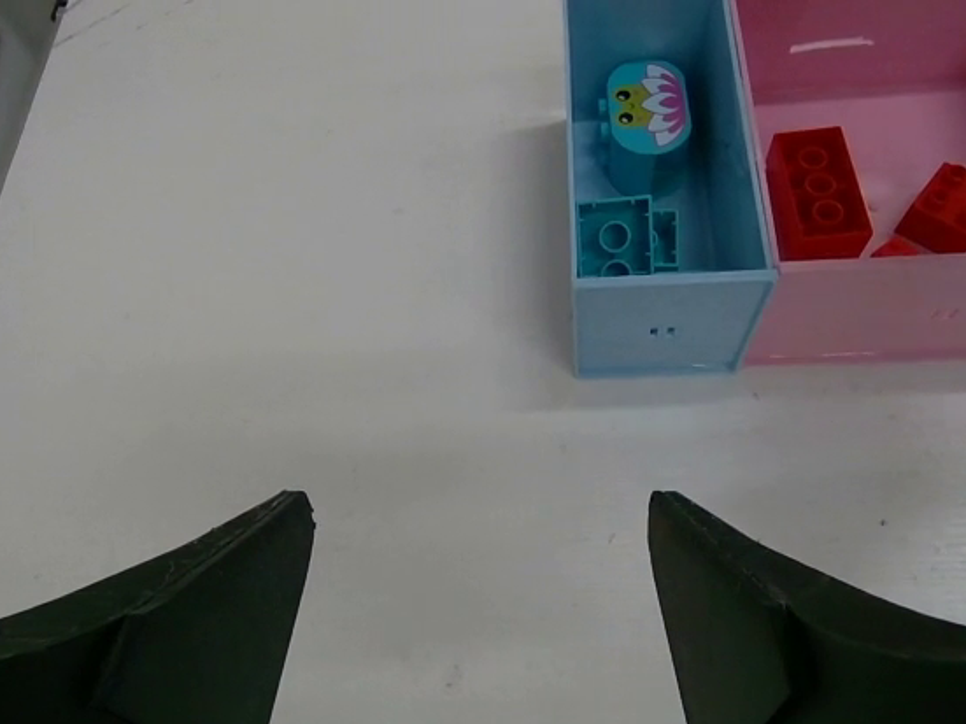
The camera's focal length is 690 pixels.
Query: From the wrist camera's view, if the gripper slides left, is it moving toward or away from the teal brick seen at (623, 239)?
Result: away from
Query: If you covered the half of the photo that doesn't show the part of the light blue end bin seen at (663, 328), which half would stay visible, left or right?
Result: right
